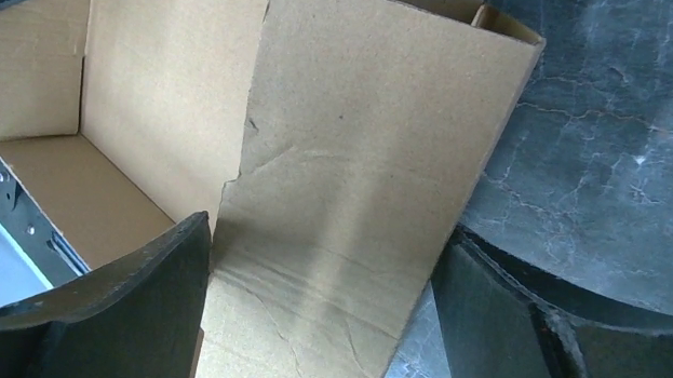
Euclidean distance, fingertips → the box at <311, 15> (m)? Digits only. 0.066
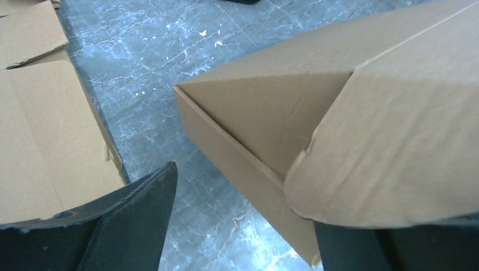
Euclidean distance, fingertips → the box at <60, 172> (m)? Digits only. 0.188
